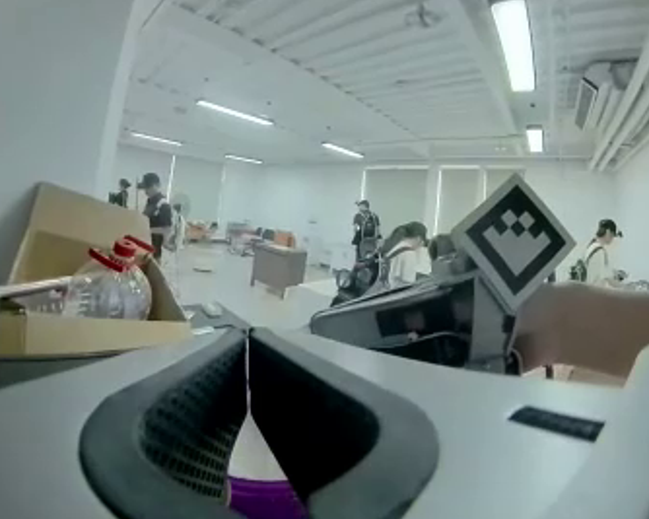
Question: How far is it from point (100, 37) over to point (265, 306) in cm? Round it.
Answer: 361 cm

Question: Estimate how far from the lens point (416, 119) is. [cm] Round it.
Answer: 394 cm

Question: From the camera's viewpoint, is point (364, 57) closer in than point (4, 125)? Reply YES or NO.
Answer: NO

Question: Tell me how much more distant point (265, 306) is than point (53, 226). [cm] Round it.
Answer: 319 cm

Question: How far away does point (152, 86) sit from the point where this was shot in cm? Round it.
Answer: 303 cm

Question: If you measured straight from point (53, 226) to point (416, 119) with a ruler, what would you get in cm? Round it.
Answer: 436 cm

Question: Estimate, in the real 3D scene, the distance from point (364, 57) to point (4, 125). [cm] Round it.
Answer: 282 cm

Question: What's the camera depth reading for point (100, 37) in cm? Round it.
Answer: 83 cm

